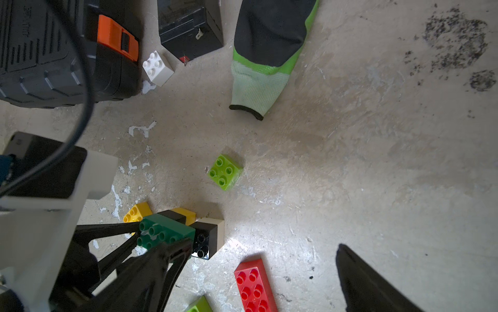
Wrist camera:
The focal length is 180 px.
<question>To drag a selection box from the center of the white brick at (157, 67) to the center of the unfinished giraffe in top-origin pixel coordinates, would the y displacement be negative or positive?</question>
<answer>positive</answer>
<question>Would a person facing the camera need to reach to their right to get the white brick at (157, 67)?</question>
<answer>yes</answer>
